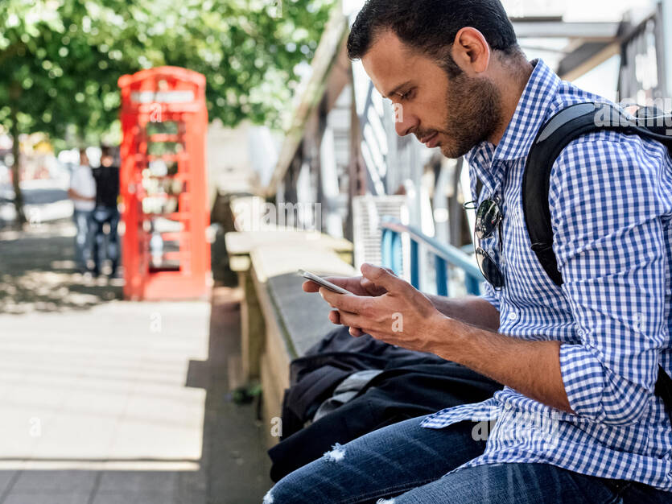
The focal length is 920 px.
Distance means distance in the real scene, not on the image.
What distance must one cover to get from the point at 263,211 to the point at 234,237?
4019 millimetres

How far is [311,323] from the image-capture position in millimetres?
4090

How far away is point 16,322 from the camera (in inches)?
363

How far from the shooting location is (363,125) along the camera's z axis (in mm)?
7240

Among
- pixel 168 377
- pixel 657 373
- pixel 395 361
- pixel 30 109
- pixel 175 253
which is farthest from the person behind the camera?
pixel 30 109

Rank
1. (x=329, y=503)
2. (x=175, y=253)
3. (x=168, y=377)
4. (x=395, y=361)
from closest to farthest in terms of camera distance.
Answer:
1. (x=329, y=503)
2. (x=395, y=361)
3. (x=168, y=377)
4. (x=175, y=253)

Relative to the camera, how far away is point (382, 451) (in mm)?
1922

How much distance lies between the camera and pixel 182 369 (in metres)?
7.22

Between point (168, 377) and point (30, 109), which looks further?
point (30, 109)

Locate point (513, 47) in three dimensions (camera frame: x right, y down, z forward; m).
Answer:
(0.33, -0.38, 1.75)

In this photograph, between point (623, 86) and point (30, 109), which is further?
point (30, 109)

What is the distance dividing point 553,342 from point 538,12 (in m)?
5.41

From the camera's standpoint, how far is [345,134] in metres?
14.6

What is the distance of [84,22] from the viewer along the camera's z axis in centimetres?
883

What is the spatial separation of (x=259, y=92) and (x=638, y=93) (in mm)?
9277

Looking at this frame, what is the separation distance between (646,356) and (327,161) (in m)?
8.95

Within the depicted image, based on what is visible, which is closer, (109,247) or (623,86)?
(623,86)

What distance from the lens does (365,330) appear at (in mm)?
1729

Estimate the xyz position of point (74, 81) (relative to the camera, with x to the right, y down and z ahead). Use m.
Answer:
(-3.77, -2.45, 13.04)

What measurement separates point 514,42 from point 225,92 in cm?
1265

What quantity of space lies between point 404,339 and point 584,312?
0.32 metres

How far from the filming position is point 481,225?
6.20 ft

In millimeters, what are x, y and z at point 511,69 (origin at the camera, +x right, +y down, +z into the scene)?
(324, -338, 1730)
